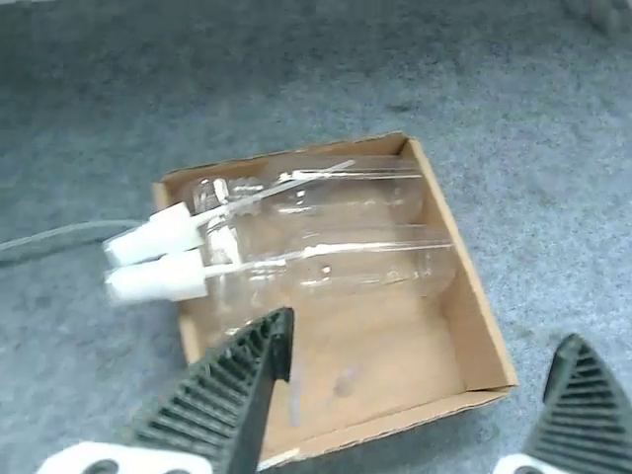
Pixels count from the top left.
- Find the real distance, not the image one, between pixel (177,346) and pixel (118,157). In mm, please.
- Straight-line distance, pixel (177,346) to pixel (118,157): 131 mm.
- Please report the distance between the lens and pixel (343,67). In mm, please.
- The camera is separated from pixel (343,67) by 337 mm.
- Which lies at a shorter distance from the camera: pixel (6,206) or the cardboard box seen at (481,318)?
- When pixel (6,206) and the cardboard box seen at (481,318) are compared by distance to the camera, the closer is the cardboard box seen at (481,318).
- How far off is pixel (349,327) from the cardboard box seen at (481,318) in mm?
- Taking depth into account, the cardboard box seen at (481,318) and pixel (349,327) are 76 mm apart.
